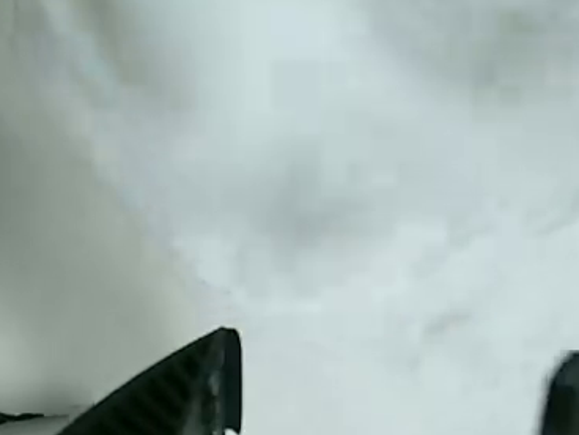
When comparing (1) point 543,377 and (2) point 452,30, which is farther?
(1) point 543,377

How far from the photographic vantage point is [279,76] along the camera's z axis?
0.515 feet

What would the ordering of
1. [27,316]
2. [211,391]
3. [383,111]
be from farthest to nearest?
1. [27,316]
2. [383,111]
3. [211,391]

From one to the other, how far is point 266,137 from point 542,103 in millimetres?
60

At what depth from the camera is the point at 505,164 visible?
0.162 metres

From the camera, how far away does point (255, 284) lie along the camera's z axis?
0.189 meters

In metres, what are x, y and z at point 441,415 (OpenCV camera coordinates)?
(0.045, 0.059, 0.208)

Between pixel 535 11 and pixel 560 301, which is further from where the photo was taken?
pixel 560 301

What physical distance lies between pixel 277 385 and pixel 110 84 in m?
0.100

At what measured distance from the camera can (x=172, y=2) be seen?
0.497 feet

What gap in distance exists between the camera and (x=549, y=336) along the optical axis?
0.614ft

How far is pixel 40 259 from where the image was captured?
0.193 metres

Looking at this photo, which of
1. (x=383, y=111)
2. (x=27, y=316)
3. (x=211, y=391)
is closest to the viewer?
(x=211, y=391)

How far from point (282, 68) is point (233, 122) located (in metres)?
0.017

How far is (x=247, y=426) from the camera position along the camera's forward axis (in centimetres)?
22.0

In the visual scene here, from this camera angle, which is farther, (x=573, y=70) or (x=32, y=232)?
(x=32, y=232)

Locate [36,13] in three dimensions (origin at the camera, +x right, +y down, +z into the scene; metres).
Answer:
(-0.054, -0.044, 0.156)

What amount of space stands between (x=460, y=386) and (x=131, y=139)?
0.372ft

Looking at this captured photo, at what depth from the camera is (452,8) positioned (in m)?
0.145

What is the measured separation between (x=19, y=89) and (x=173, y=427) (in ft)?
0.319

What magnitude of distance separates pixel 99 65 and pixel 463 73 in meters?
0.080

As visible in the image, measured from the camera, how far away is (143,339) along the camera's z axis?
20.5cm

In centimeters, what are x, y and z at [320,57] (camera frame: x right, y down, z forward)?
(0.7, -3.4, 15.4)
